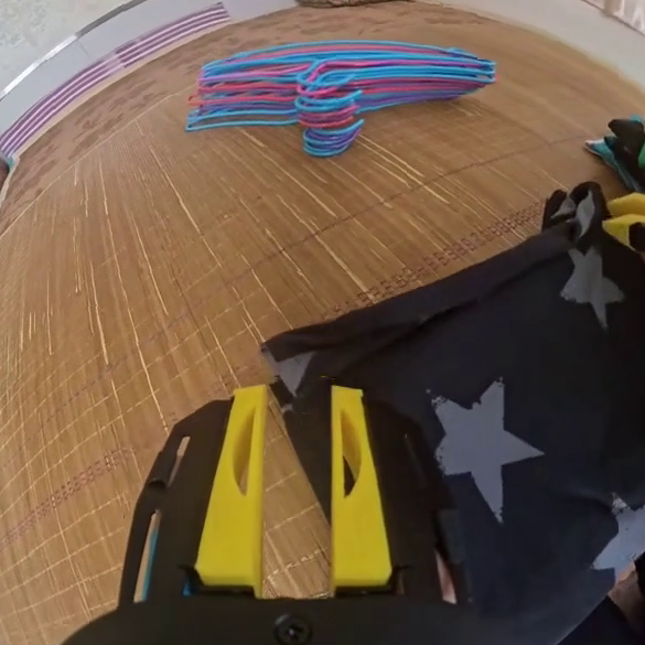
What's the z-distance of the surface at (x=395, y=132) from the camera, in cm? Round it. 40
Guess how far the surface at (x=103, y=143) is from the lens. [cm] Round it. 64
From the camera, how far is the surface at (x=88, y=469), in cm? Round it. 23
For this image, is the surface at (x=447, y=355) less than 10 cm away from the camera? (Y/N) N.
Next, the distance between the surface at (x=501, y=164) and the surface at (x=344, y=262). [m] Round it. 0.27
